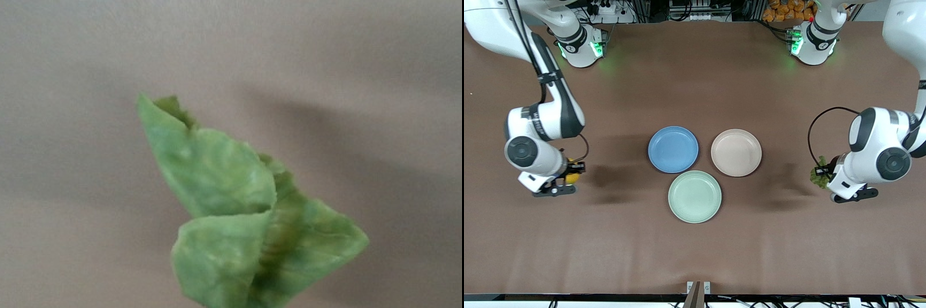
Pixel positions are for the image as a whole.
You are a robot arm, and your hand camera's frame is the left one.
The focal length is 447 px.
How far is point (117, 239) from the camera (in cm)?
30.2
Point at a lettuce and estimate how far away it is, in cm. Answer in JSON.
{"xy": [245, 231], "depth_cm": 13.9}
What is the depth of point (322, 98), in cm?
25.2
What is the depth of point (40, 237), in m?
0.308
